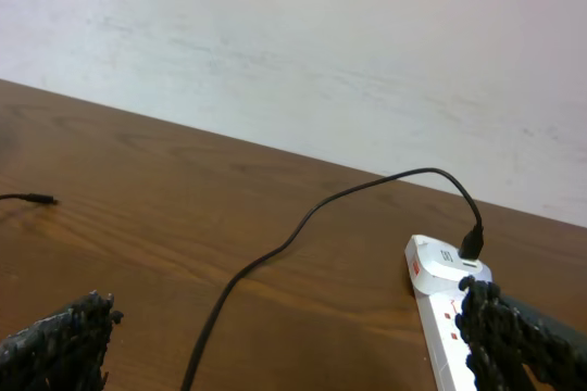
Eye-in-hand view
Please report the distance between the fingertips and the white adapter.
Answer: around 11.0 inches
